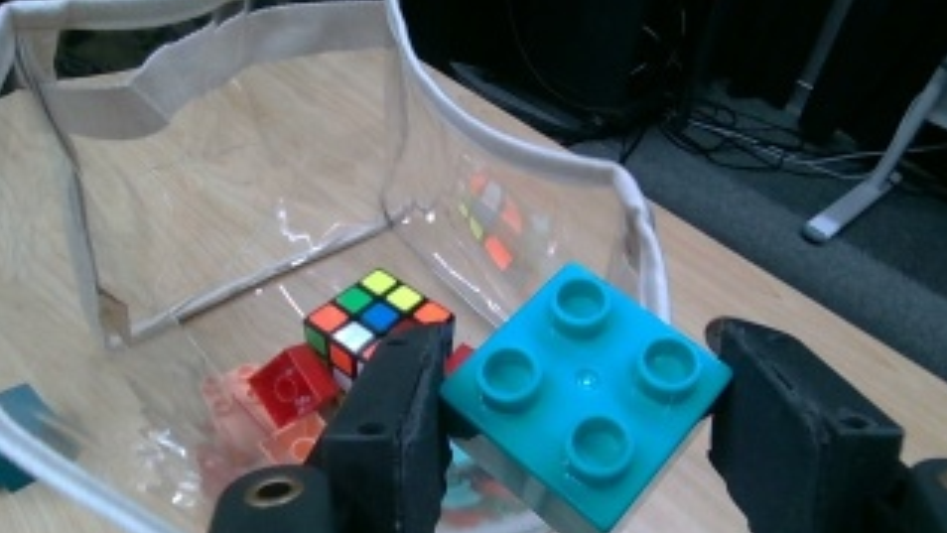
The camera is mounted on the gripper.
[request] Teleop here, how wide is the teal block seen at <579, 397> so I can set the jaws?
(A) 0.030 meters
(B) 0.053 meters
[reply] A
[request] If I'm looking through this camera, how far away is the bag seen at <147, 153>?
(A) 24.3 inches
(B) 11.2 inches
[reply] B
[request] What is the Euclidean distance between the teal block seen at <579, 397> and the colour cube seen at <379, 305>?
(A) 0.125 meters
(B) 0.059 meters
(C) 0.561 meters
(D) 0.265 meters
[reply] D
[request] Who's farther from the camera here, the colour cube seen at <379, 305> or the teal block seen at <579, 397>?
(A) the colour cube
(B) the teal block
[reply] A
